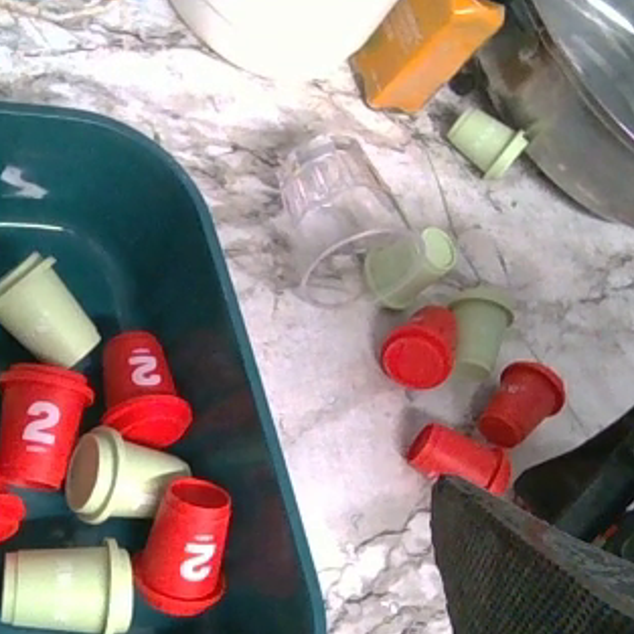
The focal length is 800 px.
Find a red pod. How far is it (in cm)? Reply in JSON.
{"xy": [179, 564], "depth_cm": 28.4}
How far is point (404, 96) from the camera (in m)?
0.49
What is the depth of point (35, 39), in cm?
39.5
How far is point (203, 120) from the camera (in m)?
0.43
